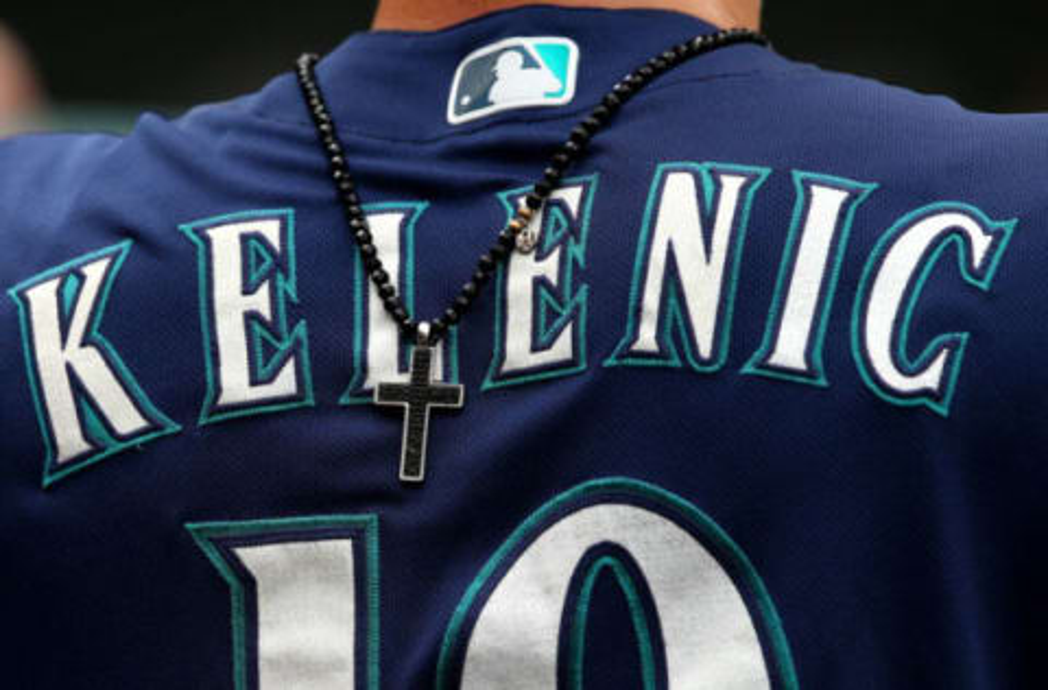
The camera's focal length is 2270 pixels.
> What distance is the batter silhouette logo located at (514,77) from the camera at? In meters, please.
About 0.799m from the camera.
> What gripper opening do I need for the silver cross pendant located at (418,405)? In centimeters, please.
2.8cm or so.
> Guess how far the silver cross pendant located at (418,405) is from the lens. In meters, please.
Its depth is about 0.763m.
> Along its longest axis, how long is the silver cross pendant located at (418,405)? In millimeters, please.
It measures roughly 53mm.
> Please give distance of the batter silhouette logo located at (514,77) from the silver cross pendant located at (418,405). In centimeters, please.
Straight line: 12.4cm.
